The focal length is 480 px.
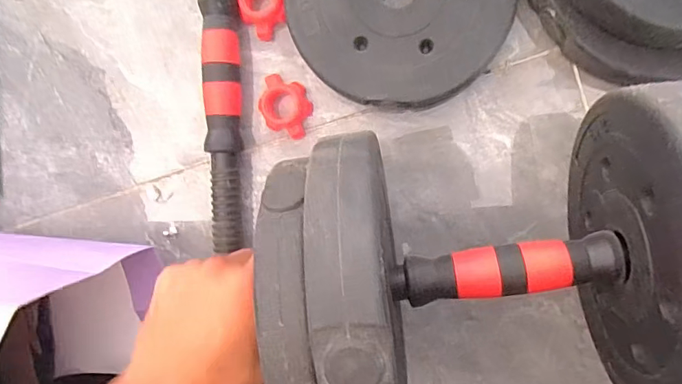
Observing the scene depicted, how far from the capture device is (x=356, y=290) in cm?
21.5

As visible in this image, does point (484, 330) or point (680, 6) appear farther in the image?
point (484, 330)

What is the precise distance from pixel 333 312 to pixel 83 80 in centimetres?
34.8

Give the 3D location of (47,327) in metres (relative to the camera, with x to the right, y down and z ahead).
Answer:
(-0.269, 0.125, 0.443)

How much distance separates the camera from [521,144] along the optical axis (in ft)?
1.268

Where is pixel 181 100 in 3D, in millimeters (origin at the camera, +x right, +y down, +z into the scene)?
(-138, -79, 421)

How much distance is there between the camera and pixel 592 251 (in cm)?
28.4

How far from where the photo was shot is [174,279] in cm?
29.9

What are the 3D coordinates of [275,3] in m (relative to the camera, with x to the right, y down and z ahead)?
(-0.053, -0.152, 0.392)

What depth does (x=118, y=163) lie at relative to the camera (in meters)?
0.435

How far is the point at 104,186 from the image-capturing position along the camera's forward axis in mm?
438

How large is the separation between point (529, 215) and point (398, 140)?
0.398 ft

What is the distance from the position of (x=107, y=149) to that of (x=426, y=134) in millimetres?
283

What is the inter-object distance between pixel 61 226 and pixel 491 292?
0.388 metres

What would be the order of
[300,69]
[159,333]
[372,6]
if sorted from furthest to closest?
[300,69] > [372,6] > [159,333]

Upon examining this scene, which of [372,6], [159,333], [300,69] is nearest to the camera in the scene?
[159,333]

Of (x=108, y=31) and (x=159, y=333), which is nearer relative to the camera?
(x=159, y=333)

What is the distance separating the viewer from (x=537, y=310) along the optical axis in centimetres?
39.4

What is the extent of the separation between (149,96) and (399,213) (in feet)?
0.789

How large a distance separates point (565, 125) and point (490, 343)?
18.7cm

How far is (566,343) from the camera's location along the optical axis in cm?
39.3

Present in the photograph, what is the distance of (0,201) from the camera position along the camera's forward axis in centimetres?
45.3

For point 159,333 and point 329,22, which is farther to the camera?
point 329,22
